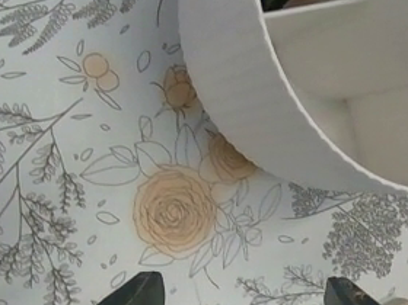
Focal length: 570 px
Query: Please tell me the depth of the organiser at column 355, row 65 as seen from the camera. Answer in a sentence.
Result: The organiser at column 355, row 65 sits about 0.220 m away.
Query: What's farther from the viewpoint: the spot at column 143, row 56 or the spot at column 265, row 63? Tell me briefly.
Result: The spot at column 143, row 56.
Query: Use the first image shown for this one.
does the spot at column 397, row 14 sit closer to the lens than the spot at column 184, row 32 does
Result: Yes
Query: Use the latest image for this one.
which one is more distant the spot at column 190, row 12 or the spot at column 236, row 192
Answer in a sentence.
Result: The spot at column 236, row 192 is further.
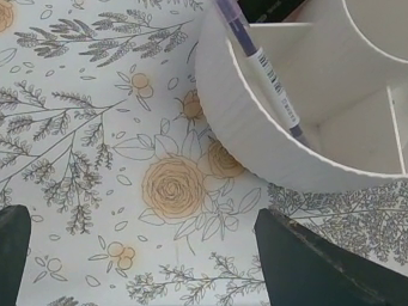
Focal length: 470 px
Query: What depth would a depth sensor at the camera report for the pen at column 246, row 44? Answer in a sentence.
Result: It's 0.214 m away.
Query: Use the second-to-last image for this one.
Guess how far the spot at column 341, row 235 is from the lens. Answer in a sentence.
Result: I'd say 0.294 m.
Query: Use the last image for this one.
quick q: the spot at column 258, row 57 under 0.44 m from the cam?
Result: Yes
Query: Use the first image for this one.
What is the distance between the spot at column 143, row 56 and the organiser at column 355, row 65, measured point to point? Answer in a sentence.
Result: I'd say 0.093 m.
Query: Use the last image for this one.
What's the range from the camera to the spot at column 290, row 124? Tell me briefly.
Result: About 0.243 m.
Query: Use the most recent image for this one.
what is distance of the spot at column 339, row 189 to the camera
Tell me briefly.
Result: About 0.253 m from the camera.
